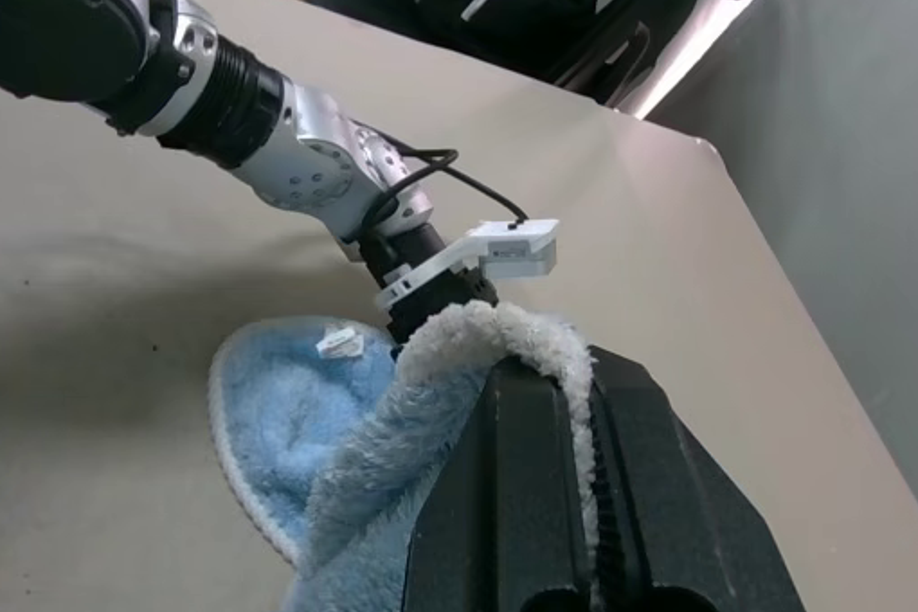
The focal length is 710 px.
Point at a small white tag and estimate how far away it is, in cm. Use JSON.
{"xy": [341, 342], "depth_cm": 41.1}
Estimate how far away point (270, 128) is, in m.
0.336
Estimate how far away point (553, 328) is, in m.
0.086
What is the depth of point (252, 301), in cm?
41.8
